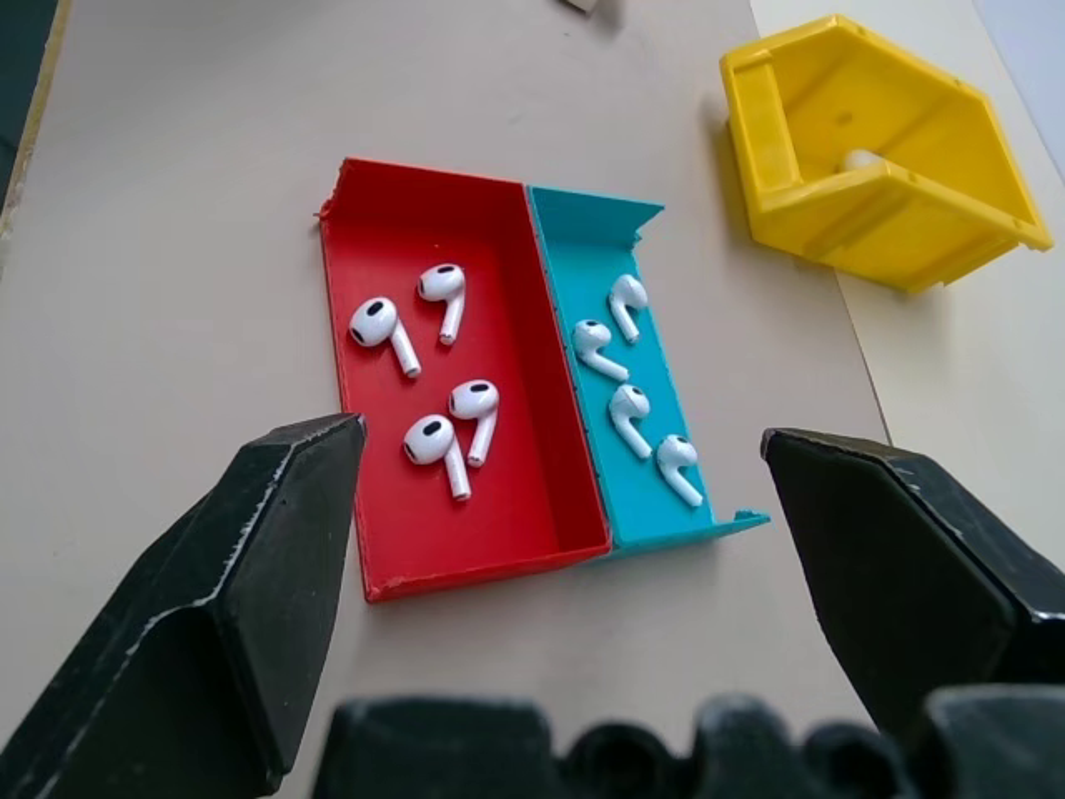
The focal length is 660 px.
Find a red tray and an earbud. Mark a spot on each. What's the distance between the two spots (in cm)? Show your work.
Red tray: at (393, 220), depth ≈ 25.4 cm
Earbud: at (375, 323), depth ≈ 22.5 cm
Gap in the image plane ≈ 4.3 cm
Depth gap = 25.4 − 22.5 = 2.9 cm
Total distance = √(gap in the image plane² + depth gap²) = √(4.3² + 2.9²) = 5.2 cm
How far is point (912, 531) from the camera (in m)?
0.07
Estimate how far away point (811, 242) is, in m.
0.36
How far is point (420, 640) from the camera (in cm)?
20.0
